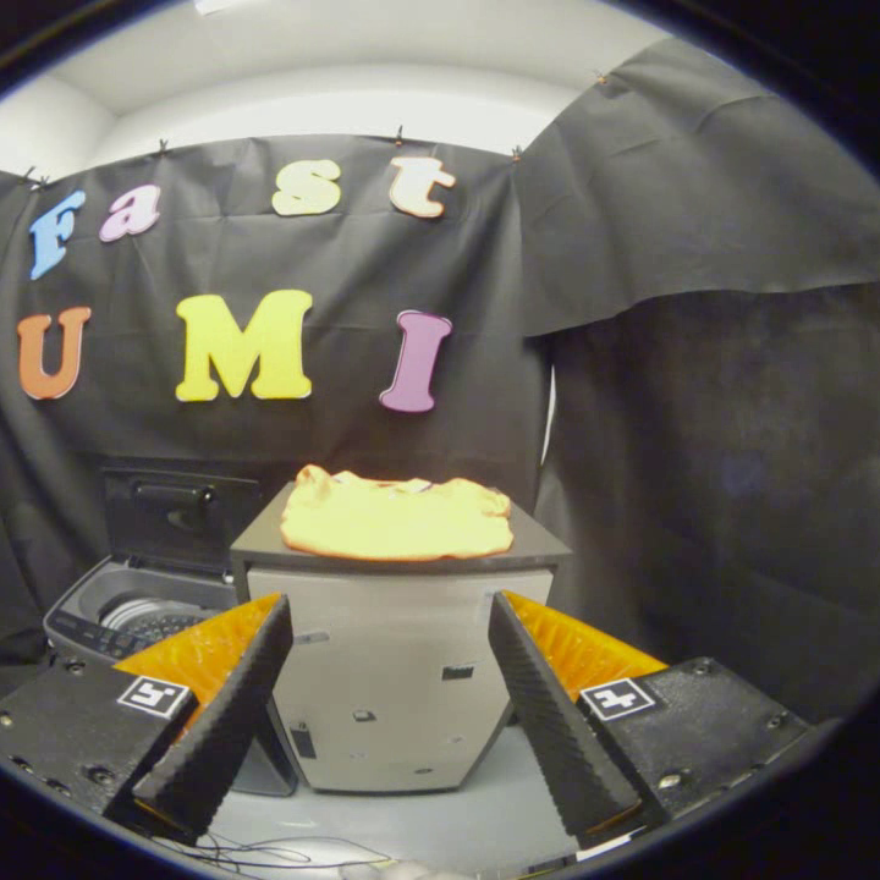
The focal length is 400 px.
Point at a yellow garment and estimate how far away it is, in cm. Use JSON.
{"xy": [353, 517], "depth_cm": 44.7}
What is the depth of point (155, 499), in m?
0.642
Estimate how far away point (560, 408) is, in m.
0.976
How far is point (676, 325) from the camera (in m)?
0.560
